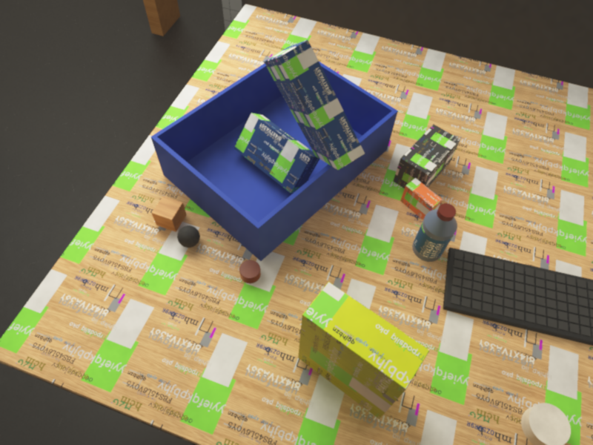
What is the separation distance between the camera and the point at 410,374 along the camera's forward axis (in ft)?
1.976

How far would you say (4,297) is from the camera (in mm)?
1613

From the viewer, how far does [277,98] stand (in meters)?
1.146

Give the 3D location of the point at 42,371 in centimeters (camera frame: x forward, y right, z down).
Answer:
(78.4, -42.3, 24.8)

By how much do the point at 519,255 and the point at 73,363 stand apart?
844 millimetres

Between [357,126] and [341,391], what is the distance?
0.586m

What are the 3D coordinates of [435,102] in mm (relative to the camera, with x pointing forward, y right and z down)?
(1158, 342, -295)

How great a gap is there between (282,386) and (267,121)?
536mm

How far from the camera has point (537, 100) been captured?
1172 mm

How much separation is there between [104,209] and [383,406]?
25.87 inches

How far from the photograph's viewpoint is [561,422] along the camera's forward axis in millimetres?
735

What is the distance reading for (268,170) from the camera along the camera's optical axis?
981mm

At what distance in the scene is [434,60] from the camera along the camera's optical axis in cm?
124.5

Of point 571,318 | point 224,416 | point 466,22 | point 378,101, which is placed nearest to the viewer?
point 224,416

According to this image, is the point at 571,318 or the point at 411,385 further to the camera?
the point at 571,318

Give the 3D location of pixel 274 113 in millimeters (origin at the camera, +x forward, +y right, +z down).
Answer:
(1120, -52, -260)

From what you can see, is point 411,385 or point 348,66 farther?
point 348,66

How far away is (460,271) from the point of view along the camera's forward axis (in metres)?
0.887

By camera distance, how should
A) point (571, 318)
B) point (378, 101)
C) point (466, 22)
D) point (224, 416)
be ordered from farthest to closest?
point (466, 22)
point (378, 101)
point (571, 318)
point (224, 416)

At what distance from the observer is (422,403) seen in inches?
30.38

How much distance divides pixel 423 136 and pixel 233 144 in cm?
41.7

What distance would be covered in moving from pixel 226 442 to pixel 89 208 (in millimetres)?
1347
